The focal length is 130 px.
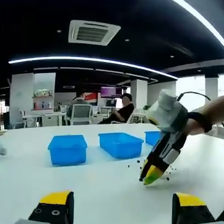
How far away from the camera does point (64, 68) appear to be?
452.4cm

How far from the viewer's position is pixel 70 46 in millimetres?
2976

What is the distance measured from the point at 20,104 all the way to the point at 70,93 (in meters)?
2.10

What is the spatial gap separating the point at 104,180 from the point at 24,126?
2.70 meters

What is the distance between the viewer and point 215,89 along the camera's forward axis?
11.225ft

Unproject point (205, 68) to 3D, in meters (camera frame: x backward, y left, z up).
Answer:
(-3.268, -2.921, 1.566)

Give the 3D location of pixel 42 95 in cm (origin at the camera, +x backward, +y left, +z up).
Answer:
(-366.0, 216.6, 58.9)

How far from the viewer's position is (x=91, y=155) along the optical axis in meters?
0.43

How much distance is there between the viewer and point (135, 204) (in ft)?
0.61

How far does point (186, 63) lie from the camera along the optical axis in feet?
11.72

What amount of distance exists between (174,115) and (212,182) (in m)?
0.21

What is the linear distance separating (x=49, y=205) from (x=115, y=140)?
1.651ft

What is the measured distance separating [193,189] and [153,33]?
2.92 meters

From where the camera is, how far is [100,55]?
3.66 metres

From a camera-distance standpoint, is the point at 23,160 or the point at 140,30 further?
the point at 140,30

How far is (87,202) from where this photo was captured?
191mm

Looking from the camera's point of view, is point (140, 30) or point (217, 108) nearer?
point (217, 108)

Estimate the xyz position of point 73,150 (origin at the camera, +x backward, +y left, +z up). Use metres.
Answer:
(-0.358, 0.114, -0.108)

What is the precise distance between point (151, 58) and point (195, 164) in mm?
3847

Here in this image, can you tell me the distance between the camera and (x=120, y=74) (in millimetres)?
5035

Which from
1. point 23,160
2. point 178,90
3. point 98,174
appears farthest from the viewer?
point 178,90

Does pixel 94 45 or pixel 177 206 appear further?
pixel 94 45

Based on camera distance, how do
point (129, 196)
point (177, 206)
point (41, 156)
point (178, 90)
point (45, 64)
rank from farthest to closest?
point (178, 90)
point (45, 64)
point (41, 156)
point (129, 196)
point (177, 206)
